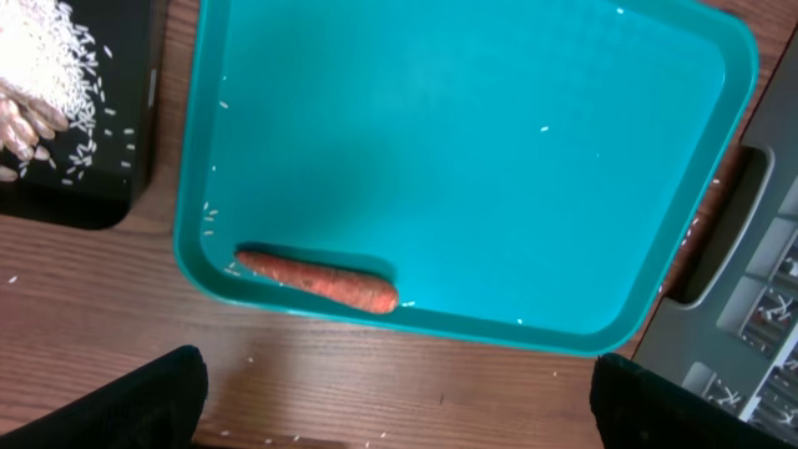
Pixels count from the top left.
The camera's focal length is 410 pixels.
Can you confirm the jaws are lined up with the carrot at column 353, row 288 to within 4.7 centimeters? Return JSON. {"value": false}
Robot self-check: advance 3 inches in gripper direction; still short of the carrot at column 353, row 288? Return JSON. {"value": true}
